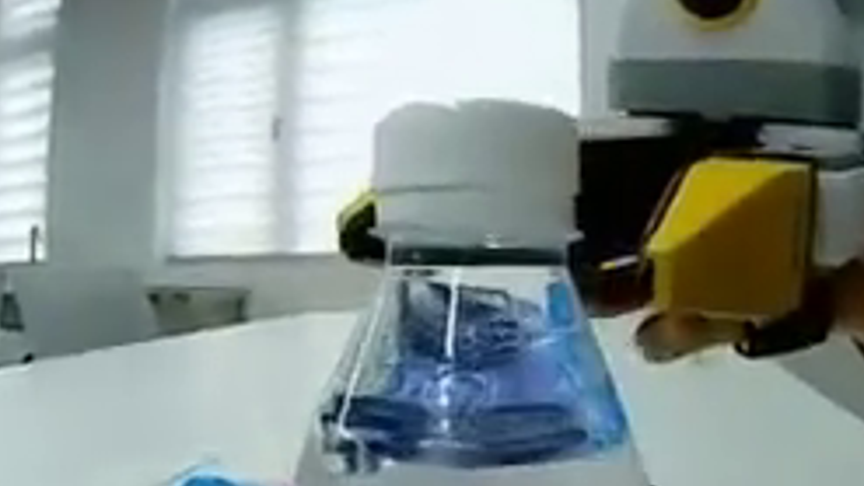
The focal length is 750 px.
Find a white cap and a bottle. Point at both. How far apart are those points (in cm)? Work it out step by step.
White cap: pixel (470, 169), depth ≈ 10.3 cm
Bottle: pixel (470, 484), depth ≈ 9.3 cm
Offset across the image ≈ 4.2 cm
Depth offset = 10.3 − 9.3 = 1.0 cm
Straight-line distance = √(offset across the image² + depth offset²) = √(4.2² + 1.0²) = 4.3 cm
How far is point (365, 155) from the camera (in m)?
2.56
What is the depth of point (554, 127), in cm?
10.6
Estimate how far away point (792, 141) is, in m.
0.19
